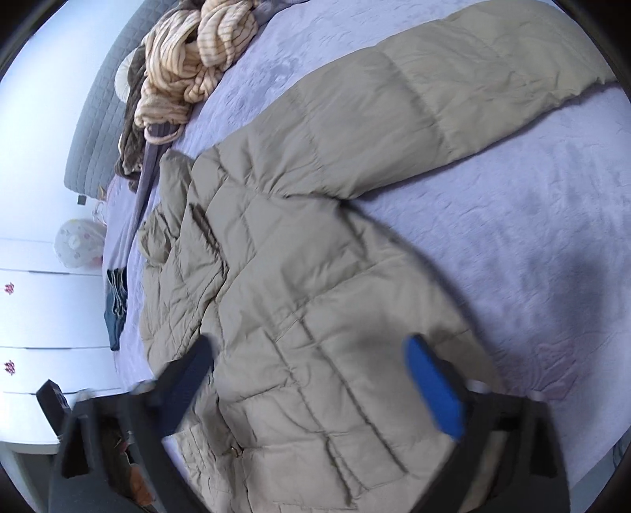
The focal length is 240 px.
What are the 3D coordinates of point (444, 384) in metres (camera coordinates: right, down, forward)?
(0.050, 0.042, 0.071)

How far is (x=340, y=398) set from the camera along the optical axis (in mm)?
151

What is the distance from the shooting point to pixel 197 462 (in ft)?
1.069

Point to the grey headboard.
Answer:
(98, 130)

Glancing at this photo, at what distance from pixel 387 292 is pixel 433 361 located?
0.063 meters

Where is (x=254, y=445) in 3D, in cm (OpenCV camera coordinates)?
(-5.8, 18.7, 20.2)

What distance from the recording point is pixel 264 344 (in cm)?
20.9

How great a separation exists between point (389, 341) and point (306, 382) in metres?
0.074

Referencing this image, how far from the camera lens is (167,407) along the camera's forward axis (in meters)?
0.063

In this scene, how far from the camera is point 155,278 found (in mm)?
409

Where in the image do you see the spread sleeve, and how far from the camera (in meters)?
(453, 91), 0.122 meters

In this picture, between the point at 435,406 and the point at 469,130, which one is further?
the point at 469,130

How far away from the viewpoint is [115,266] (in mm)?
794

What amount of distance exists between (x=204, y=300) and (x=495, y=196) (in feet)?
1.051

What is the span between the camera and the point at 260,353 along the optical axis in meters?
0.210

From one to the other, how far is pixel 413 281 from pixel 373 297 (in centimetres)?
2.9

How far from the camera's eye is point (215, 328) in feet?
0.881

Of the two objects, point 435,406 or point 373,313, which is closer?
point 435,406

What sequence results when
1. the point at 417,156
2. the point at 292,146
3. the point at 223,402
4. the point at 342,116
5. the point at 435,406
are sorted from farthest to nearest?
the point at 223,402
the point at 292,146
the point at 342,116
the point at 417,156
the point at 435,406
